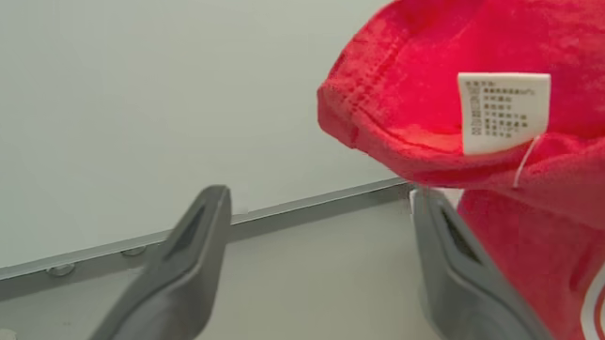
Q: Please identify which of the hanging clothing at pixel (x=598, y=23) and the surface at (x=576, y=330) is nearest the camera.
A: The hanging clothing at pixel (x=598, y=23) is closest.
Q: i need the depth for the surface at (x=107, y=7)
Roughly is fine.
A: 51 centimeters or so.
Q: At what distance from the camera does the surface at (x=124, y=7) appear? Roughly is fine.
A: Around 52 centimeters.
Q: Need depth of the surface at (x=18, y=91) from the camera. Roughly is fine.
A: Roughly 51 centimeters from the viewpoint.
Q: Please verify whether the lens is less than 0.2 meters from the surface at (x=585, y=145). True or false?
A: True.
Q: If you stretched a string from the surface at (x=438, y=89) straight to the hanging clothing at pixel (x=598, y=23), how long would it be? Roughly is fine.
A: Just about 5 centimeters.
